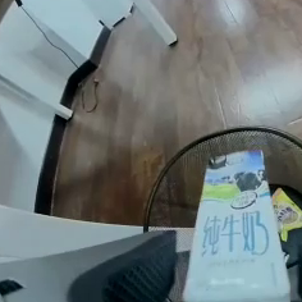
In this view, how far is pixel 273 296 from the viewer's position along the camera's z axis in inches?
2.10

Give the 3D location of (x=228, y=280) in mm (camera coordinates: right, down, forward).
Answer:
(26, 53, 66)

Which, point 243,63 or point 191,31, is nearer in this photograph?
point 243,63

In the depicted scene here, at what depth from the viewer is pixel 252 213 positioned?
0.274 feet

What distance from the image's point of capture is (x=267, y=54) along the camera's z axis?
0.50 meters

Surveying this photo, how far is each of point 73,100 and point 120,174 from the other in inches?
39.86

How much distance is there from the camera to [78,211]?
0.94 m

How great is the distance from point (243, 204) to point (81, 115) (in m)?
1.36

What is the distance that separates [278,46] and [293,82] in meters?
0.18

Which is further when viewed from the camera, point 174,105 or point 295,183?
point 174,105

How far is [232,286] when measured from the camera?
6.3 cm

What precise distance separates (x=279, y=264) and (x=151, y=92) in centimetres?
85.4

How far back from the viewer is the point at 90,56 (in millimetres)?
1512

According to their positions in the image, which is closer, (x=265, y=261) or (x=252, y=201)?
(x=265, y=261)

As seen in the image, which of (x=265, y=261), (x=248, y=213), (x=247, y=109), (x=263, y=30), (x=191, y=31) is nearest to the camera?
(x=265, y=261)

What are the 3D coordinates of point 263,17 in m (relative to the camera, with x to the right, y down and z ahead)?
(0.400, -0.557, 0.582)

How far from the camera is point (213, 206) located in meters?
0.10

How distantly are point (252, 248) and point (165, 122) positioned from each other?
2.171ft

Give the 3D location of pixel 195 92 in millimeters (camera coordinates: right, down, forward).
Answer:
(148, -210, 667)

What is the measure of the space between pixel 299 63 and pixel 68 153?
4.203ft

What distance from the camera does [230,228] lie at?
0.273ft

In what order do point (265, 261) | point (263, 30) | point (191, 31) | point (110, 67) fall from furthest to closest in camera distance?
point (110, 67), point (191, 31), point (263, 30), point (265, 261)

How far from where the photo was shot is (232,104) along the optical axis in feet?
1.76
